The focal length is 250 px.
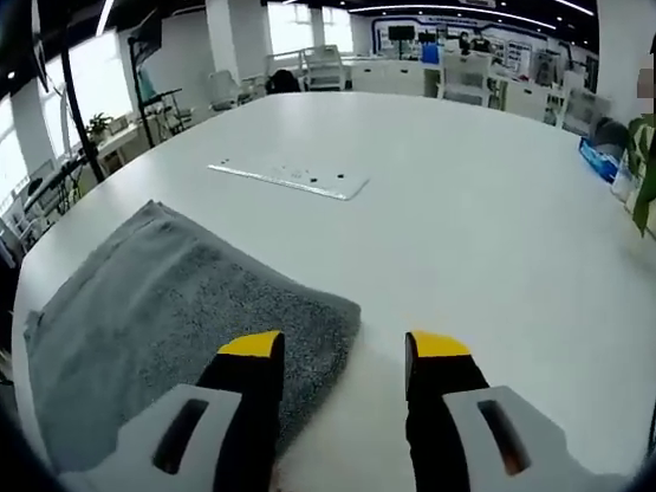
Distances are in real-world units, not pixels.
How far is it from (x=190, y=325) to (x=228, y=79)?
140.06 inches

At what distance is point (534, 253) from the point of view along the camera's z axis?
0.568 feet

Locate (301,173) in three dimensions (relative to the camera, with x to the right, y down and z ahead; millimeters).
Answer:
(-35, -96, 323)

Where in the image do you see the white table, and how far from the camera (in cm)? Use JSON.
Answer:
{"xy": [501, 231], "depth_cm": 20.1}

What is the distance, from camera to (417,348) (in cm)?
9.0

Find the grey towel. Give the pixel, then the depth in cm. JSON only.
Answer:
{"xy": [158, 312], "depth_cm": 17.9}

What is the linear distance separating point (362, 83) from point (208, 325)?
2.73 metres

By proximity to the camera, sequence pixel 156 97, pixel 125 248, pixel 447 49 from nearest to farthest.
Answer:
pixel 125 248 < pixel 156 97 < pixel 447 49

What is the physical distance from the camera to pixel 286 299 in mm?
176

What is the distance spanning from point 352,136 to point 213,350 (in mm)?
384

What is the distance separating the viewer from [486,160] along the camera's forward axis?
11.99 inches

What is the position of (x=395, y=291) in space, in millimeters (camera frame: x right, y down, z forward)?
(48, 34, 176)

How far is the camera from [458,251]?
0.19 meters

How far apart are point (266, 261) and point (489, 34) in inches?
262.37

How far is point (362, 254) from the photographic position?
0.21m

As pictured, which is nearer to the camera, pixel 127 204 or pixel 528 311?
pixel 528 311

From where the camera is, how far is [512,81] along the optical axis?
1.38m

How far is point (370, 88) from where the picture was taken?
220.4 centimetres

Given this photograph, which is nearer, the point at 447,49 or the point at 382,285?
the point at 382,285
